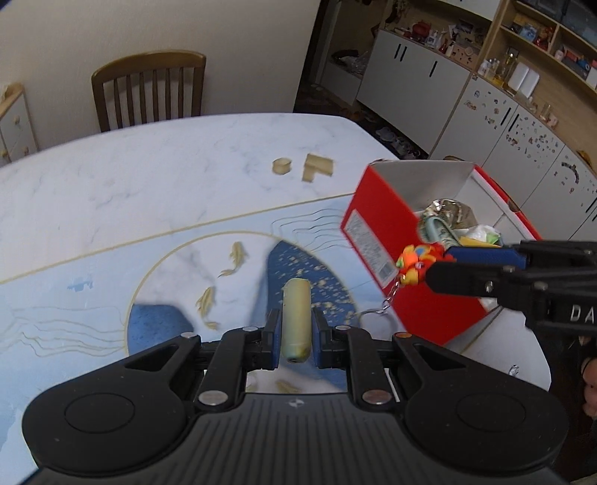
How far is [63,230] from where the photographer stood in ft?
0.922

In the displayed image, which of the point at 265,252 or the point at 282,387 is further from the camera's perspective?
the point at 265,252

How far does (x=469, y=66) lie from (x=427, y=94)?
1.498ft

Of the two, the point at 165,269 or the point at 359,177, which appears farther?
the point at 359,177

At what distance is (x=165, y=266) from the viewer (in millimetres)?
291

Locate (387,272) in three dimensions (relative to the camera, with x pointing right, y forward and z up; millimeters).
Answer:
(108, 318, -28)

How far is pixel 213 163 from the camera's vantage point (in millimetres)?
423

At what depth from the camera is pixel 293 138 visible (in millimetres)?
521

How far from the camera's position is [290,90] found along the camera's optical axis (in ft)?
4.181

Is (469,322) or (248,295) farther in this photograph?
(248,295)

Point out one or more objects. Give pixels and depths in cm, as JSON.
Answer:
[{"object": "open red box", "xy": [388, 239], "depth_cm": 30.4}, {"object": "pale yellow tube", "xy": [297, 321], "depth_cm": 14.6}, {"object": "marble-look table", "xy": [157, 179], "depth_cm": 37.5}, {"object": "wooden chair", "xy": [149, 62], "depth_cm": 76.7}]

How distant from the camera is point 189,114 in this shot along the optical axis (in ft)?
3.385

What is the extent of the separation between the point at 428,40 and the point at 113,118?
2540mm

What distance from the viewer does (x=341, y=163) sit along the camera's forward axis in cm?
50.0

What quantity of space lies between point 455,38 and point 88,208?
8.762ft

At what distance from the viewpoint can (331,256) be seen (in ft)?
1.159

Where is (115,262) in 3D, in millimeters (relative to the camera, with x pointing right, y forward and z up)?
(-211, 277, -16)

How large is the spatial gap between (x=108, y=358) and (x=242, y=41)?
123.8 cm
